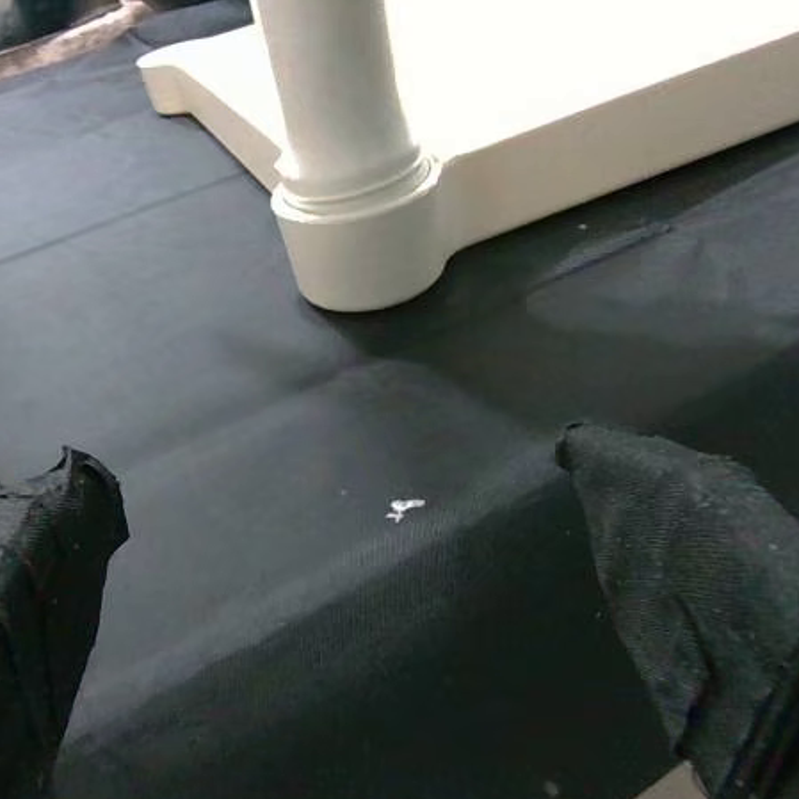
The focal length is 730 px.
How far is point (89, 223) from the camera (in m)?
0.359
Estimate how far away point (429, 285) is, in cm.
23.6
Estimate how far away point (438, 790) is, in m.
0.149
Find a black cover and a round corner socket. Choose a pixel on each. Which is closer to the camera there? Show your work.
Black cover: pixel (716, 581), depth ≈ 6.9 cm
Round corner socket: pixel (363, 253), depth ≈ 22.0 cm
Comparison: 6.9 < 22.0
Closer to the camera: black cover
